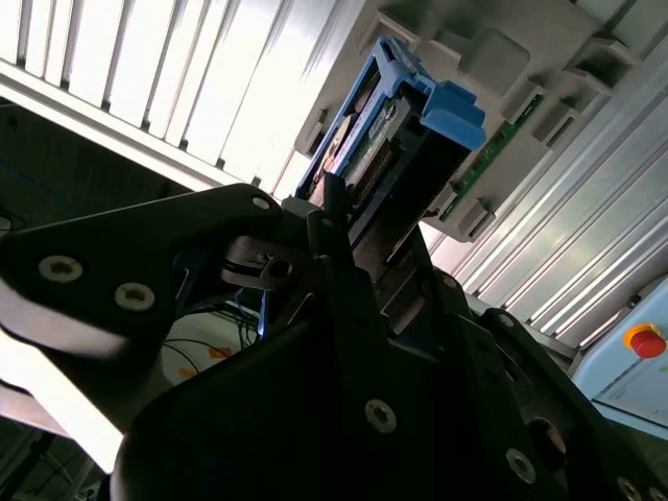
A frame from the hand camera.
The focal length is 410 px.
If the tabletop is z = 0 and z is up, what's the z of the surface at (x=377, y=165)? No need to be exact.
around 26 cm
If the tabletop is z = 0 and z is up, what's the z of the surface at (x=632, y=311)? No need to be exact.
around 3 cm
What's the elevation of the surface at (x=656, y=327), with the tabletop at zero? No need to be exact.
around 4 cm
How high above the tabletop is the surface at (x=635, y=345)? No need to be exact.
around 5 cm
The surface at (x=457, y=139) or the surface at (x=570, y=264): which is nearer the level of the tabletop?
the surface at (x=570, y=264)
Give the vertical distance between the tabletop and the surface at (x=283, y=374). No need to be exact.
around 34 cm
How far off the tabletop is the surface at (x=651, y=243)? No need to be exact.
around 0 cm
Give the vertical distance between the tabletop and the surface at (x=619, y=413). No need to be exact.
around 4 cm
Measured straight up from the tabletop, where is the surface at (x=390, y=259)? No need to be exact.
around 27 cm
